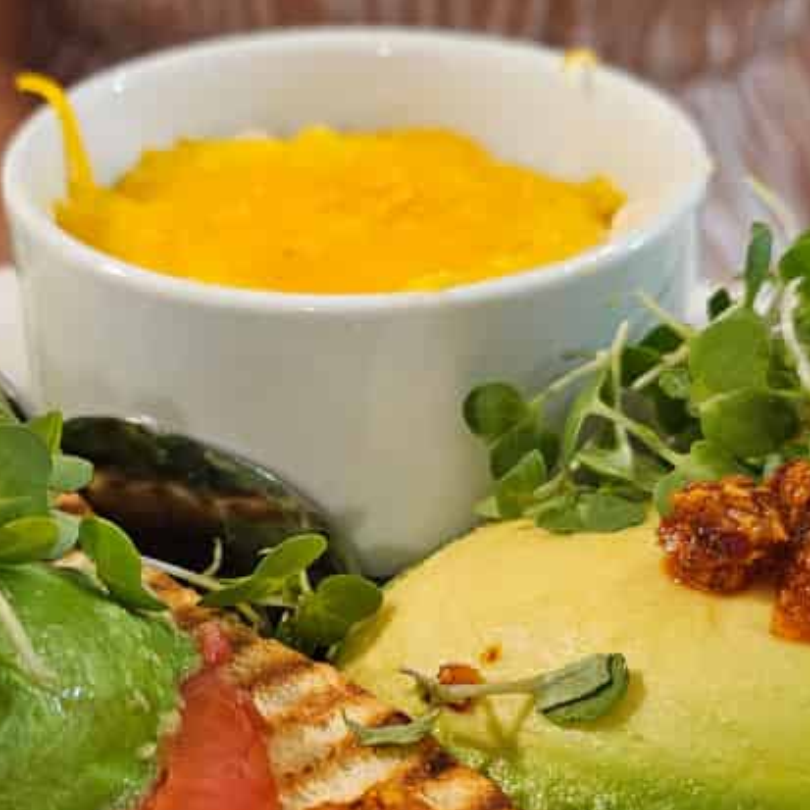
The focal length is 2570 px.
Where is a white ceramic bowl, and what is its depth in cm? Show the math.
Position in the image: (350, 352)
Edge pixels: (24, 308), (695, 210)
Size in pixels = sqrt((695 - 24)**2 + (308 - 210)**2) = 678 px
True size ~ 10.0 cm
Distance = focal length * true size / size in pixels = 2570 * 10.0 / 678 = 37.9 cm
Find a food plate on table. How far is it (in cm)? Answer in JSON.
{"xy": [306, 795], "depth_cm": 31.5}
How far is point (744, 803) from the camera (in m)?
0.306
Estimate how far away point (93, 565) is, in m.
0.311
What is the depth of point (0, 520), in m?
0.298
